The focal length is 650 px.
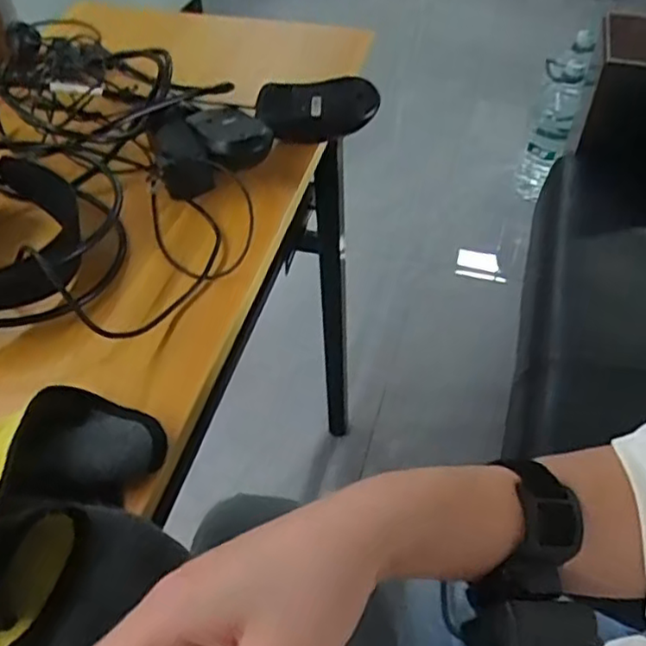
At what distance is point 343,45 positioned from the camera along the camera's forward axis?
31.72 inches

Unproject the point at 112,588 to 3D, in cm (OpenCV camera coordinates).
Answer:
(-10.9, 13.7, 33.4)

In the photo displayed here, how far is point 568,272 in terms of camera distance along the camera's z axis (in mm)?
959

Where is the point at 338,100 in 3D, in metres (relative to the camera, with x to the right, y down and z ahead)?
(0.015, -0.209, 0.609)

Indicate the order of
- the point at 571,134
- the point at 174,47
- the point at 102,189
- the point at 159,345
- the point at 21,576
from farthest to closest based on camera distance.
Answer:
the point at 571,134, the point at 174,47, the point at 102,189, the point at 159,345, the point at 21,576

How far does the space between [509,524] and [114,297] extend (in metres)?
0.34

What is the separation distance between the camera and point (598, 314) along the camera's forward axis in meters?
0.97

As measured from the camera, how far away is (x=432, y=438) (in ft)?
4.13

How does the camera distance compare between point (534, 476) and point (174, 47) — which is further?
point (174, 47)

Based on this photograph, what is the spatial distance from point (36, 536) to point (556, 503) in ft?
0.85

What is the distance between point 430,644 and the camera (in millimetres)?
485

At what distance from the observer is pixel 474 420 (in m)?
1.28

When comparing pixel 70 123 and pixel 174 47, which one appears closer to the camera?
pixel 70 123

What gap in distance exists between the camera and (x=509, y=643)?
0.29m

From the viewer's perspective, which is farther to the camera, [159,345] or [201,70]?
[201,70]

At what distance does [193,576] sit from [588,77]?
5.314 feet

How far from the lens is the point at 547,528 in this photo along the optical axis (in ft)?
1.01

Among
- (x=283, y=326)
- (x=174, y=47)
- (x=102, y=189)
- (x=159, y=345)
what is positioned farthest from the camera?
(x=283, y=326)

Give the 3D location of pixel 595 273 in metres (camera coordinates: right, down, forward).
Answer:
(0.403, -0.073, 0.958)

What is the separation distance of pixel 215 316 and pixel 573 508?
10.92 inches

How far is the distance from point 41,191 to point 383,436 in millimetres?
825

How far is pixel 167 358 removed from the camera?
1.532ft

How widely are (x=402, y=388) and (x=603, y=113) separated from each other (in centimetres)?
59.9
